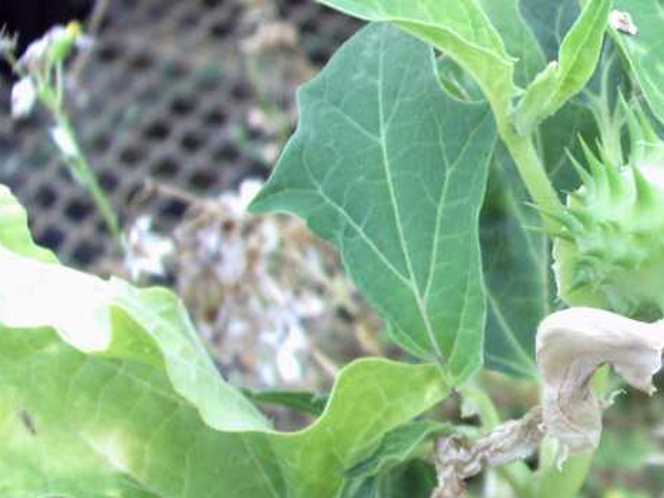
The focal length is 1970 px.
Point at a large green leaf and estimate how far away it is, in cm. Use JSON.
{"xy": [395, 191], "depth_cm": 38.1}
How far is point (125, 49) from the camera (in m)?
0.713
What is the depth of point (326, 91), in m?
0.379
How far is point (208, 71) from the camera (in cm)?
71.1
